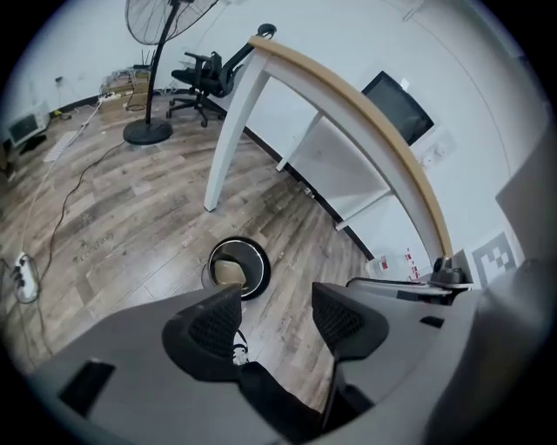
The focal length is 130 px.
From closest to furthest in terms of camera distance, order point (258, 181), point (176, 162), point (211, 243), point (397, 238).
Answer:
point (211, 243) < point (176, 162) < point (258, 181) < point (397, 238)

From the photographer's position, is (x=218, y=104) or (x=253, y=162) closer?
(x=253, y=162)

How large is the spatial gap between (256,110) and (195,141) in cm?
81.7

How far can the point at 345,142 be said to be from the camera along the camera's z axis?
109.3cm

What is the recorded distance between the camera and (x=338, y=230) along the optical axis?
1.459 metres

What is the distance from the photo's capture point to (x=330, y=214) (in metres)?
1.528

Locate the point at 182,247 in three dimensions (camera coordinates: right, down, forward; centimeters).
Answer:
(-47.0, 13.1, 55.6)

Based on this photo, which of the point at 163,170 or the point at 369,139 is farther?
the point at 163,170

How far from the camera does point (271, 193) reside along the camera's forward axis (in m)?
1.137

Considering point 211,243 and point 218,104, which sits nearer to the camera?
point 211,243

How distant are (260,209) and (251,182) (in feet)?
0.877

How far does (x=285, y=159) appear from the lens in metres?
1.316

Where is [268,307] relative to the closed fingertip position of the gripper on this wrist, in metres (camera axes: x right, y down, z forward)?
(-0.064, 0.419, 0.532)

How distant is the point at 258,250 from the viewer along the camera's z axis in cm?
50.9

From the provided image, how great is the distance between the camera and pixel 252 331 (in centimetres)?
53.3

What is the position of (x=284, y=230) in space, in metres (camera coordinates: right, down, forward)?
(0.040, 0.078, 0.992)

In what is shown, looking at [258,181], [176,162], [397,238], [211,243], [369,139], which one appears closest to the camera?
[369,139]

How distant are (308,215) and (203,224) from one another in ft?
3.055

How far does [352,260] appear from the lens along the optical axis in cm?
133.0

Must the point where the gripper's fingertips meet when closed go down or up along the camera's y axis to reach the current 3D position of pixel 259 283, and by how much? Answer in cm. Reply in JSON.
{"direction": "down", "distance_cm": 17.8}

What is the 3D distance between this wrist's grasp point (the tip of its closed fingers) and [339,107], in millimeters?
333

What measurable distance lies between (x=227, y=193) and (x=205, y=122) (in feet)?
3.104

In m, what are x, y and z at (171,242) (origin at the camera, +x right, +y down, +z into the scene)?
(-0.521, 0.109, 0.533)

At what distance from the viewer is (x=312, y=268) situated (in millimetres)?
958

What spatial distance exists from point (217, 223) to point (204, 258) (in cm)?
21.2

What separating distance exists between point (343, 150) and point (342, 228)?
0.824 metres

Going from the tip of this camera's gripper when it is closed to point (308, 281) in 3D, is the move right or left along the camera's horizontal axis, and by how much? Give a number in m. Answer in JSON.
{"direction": "right", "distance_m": 0.202}
